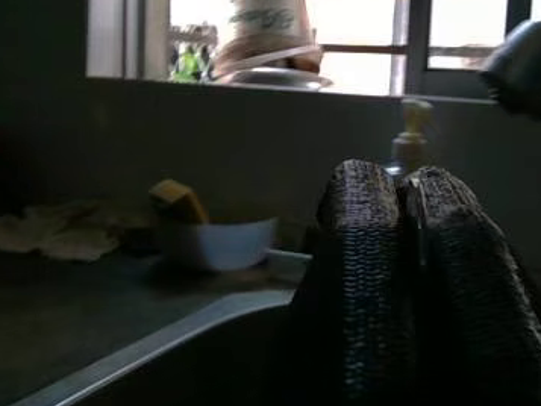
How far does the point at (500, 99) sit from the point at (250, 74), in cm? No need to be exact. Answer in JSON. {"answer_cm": 58}
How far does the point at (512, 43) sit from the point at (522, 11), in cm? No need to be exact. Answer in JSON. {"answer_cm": 30}
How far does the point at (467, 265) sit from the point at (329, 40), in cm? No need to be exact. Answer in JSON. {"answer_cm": 102}
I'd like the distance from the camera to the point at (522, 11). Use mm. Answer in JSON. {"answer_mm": 595}
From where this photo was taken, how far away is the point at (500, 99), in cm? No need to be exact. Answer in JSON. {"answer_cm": 36}
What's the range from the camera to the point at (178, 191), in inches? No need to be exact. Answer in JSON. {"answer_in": 25}
